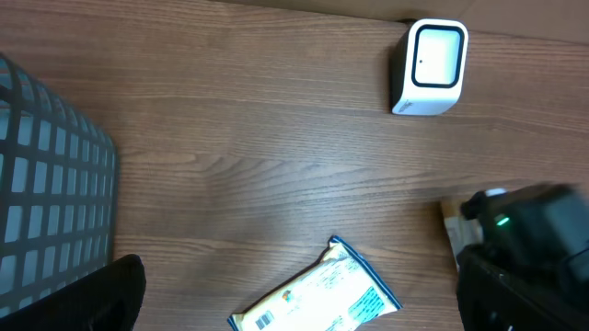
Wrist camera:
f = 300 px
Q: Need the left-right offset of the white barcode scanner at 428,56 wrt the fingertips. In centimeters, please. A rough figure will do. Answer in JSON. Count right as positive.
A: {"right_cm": 19}
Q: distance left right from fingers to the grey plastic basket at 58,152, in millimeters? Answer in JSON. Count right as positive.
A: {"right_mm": -216}
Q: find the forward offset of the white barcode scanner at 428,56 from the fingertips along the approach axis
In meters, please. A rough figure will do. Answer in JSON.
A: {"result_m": 0.37}
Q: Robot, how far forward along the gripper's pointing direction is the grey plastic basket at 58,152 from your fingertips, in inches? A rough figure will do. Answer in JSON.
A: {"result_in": 7}
